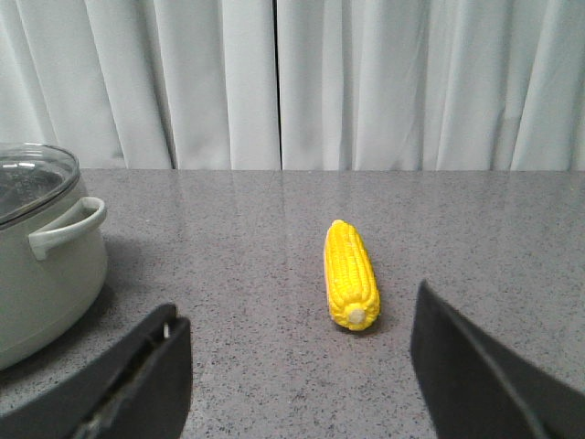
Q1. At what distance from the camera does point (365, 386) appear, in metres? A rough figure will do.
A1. It's 0.36 metres away.

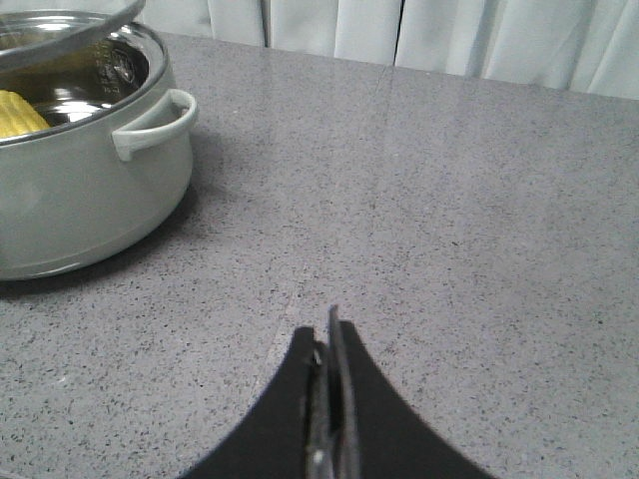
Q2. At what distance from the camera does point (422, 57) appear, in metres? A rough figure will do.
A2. It's 0.71 metres away.

